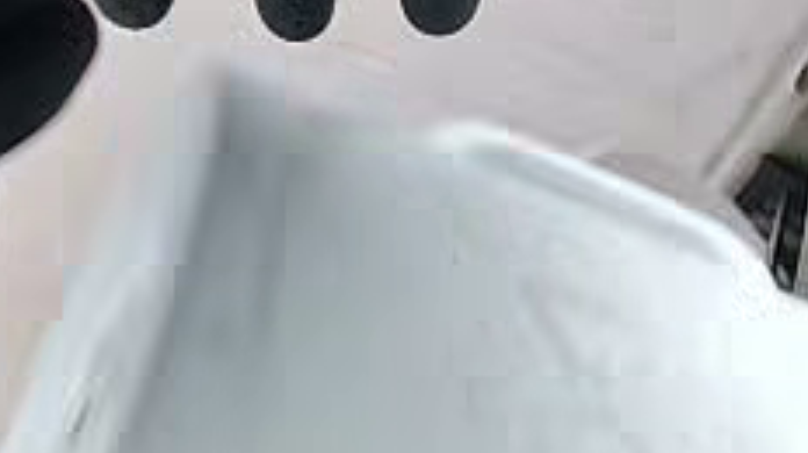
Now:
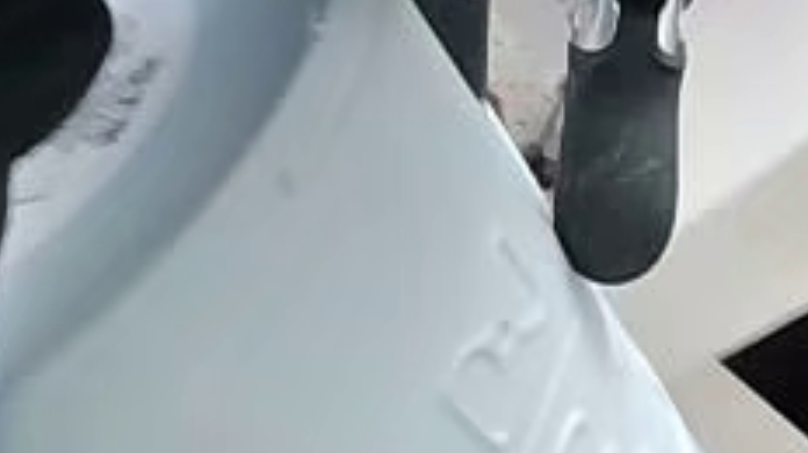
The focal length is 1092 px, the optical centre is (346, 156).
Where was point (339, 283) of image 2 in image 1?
out of view
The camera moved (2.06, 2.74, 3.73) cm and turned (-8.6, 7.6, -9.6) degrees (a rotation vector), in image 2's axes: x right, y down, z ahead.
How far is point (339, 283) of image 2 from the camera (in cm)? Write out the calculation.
Match in image 1: out of view, so can't triangulate
Estimated depth ~ 10.2 cm
